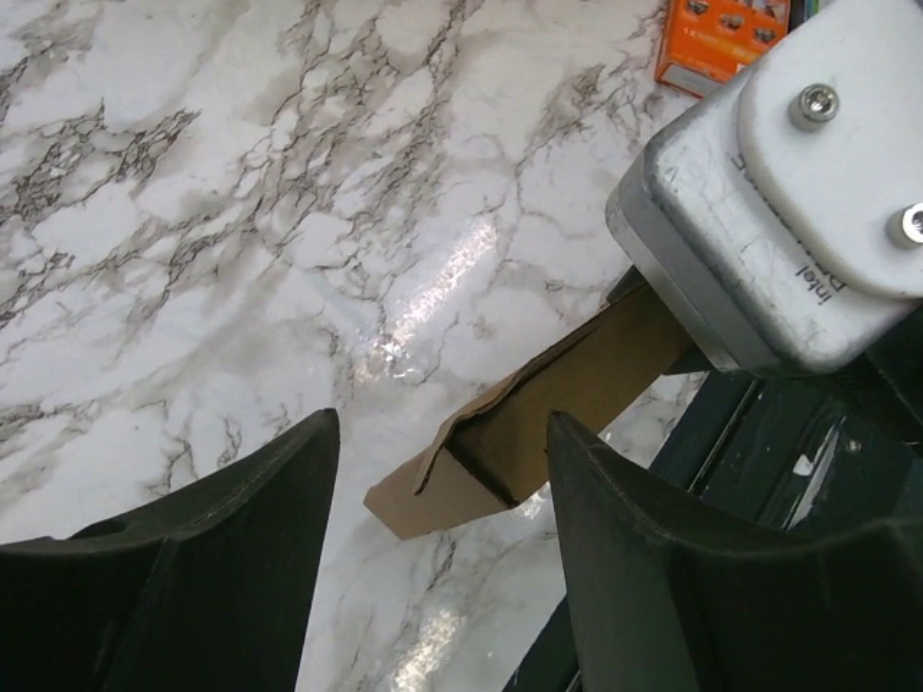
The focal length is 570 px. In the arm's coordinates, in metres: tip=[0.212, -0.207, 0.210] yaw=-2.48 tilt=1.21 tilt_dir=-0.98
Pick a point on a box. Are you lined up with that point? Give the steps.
Box: at (482, 464)
Going straight down, the gripper lands at: (428, 441)
Offset right in the image: about 0.017 m
Offset up in the image: about -0.008 m
Image right, in the arm's axes = (cos(yaw), sin(yaw)) = (cos(-2.48), sin(-2.48)) = (-0.789, -0.614)
Image up, in the arm's axes = (-sin(yaw), cos(yaw)) = (0.614, -0.789)
Move = offset right * image right + offset up * image up = 0.017 * (-0.789, -0.614) + (-0.008) * (0.614, -0.789) = (-0.018, -0.004) m
New position = tip + move = (0.212, -0.207) + (-0.018, -0.004) = (0.194, -0.211) m
Length of the move = sqrt((-0.018)^2 + (-0.004)^2) = 0.018 m
Lined up (within 0.02 m)? 0.018 < 0.02, so yes
